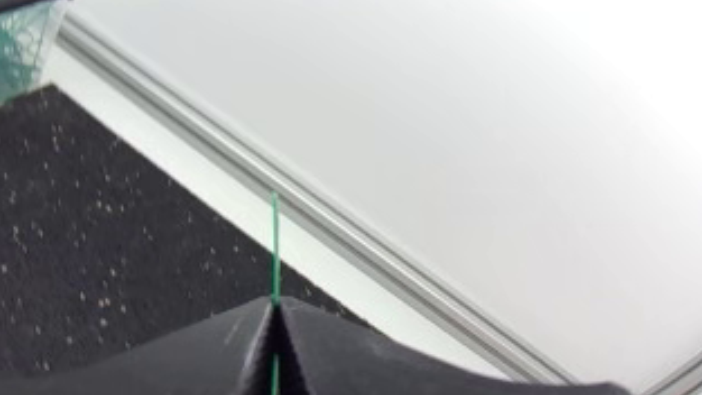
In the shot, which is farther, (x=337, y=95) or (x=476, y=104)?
(x=337, y=95)

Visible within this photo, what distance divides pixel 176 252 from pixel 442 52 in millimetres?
361

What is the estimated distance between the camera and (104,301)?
1.402 feet

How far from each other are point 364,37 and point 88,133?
350 mm

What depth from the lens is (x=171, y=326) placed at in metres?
0.451

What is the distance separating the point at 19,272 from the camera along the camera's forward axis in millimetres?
393

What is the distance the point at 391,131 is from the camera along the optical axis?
610 millimetres

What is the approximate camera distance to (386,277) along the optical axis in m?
0.662

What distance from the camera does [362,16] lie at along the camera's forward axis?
0.553m

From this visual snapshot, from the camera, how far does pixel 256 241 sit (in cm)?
60.2

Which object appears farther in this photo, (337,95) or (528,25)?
(337,95)

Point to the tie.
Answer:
[276,256]

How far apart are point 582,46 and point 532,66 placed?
0.061 meters

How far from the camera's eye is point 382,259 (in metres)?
0.650

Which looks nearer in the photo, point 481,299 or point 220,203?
point 220,203

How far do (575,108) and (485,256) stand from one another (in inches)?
8.90

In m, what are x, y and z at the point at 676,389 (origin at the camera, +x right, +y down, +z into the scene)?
(0.487, 0.282, 0.602)

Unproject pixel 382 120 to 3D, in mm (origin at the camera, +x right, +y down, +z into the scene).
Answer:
(38, -92, 607)
